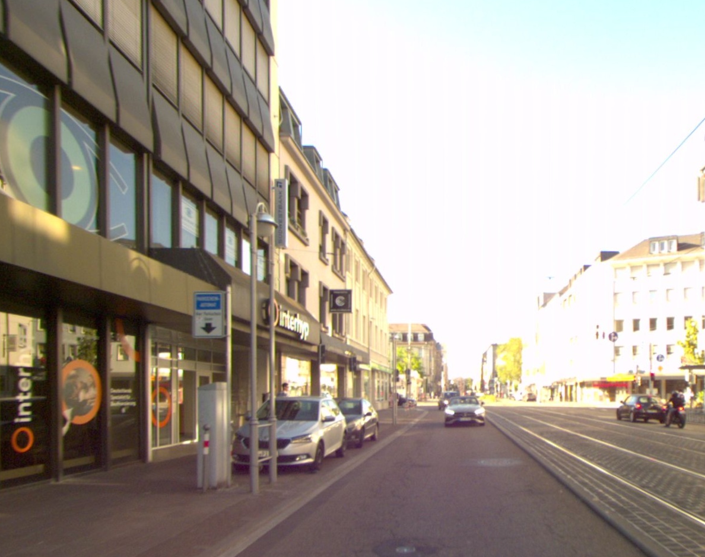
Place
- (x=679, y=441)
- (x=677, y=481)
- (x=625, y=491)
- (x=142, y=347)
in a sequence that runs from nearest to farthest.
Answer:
(x=625, y=491), (x=677, y=481), (x=142, y=347), (x=679, y=441)

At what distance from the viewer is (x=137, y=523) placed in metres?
7.02

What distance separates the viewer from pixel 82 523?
7.14 metres

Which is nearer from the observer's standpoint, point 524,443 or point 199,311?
point 199,311

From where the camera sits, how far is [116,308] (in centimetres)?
931

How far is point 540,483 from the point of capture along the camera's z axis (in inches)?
341

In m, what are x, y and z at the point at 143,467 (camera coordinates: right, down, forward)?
(-4.25, 3.98, 11.67)

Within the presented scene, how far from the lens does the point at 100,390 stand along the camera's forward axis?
10.8 metres

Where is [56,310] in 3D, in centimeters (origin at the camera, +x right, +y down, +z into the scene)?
(-460, 64, 978)

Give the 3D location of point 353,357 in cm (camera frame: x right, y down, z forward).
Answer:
(21, 357, 2440)

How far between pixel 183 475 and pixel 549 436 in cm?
1217

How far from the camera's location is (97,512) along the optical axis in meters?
7.74

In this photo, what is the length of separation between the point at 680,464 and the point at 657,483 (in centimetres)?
284

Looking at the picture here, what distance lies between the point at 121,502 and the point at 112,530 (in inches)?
76.0

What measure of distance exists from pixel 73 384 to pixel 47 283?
3317mm

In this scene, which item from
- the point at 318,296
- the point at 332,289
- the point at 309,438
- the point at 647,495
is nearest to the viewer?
the point at 647,495

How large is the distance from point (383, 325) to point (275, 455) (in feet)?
126

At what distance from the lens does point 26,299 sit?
8.66 meters

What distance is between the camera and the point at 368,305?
40357 millimetres

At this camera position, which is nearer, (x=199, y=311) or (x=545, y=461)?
(x=199, y=311)

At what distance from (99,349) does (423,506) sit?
6916 mm

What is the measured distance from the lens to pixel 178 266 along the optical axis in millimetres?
12630

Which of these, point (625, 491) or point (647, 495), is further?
point (625, 491)
